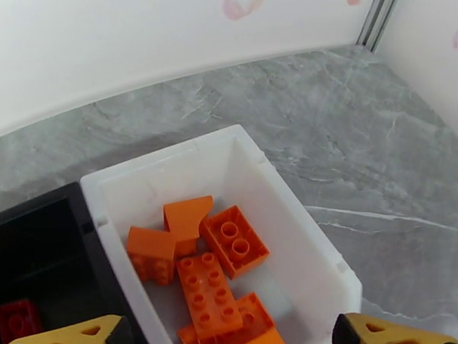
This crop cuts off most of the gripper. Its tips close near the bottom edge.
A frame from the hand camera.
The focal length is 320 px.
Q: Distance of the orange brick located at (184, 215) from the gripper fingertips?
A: 14.9 cm
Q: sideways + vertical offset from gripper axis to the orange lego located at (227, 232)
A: 0.7 cm left, then 7.0 cm down
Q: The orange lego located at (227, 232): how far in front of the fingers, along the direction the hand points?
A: 14.1 cm
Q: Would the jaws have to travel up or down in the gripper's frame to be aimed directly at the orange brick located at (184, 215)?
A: Down
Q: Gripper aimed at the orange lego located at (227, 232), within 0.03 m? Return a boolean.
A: False
